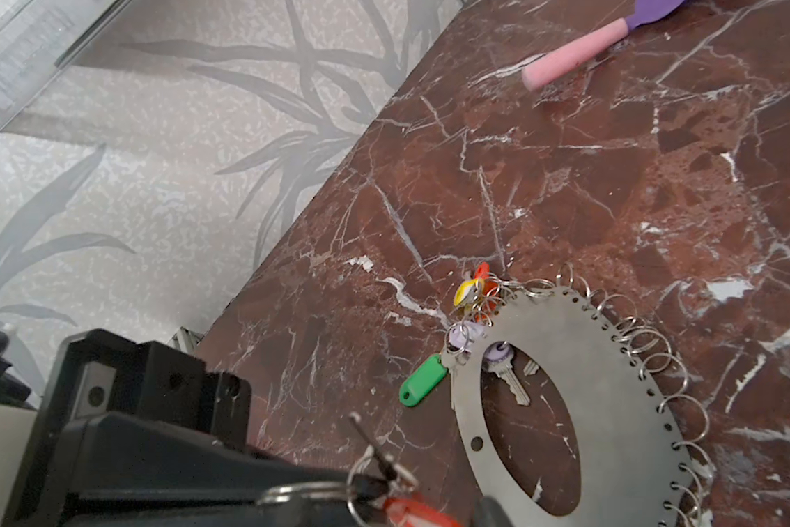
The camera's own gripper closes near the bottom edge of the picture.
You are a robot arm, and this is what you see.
How far ahead of the fingertips is the green key seen at (431, 371), measured along the gripper's pointing direction?
=> The green key seen at (431, 371) is 0.233 m ahead.
how much to nudge the hand left or right for the green key seen at (431, 371)
=> Roughly 0.042 m right.
